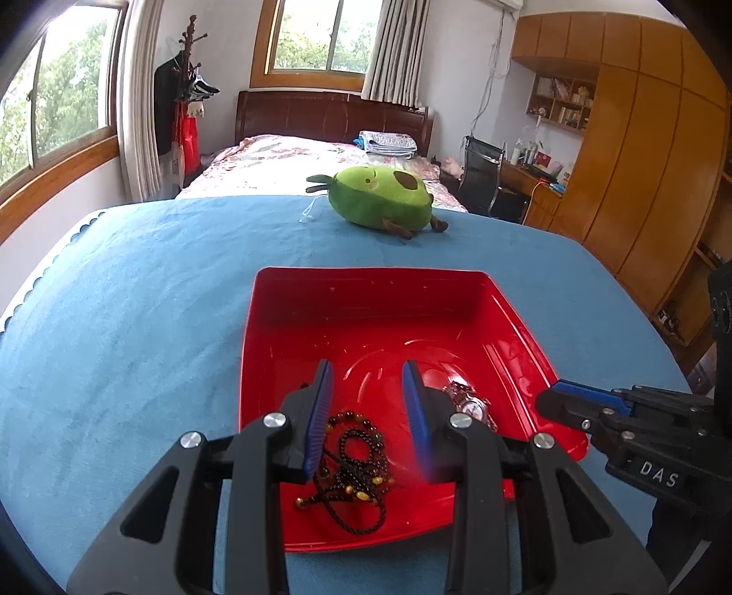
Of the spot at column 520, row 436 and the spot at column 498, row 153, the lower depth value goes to the spot at column 520, row 436.
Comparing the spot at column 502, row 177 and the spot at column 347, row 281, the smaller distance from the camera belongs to the spot at column 347, row 281.
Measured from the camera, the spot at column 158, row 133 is 1.27 m away.
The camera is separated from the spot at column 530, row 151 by 2.31 m.
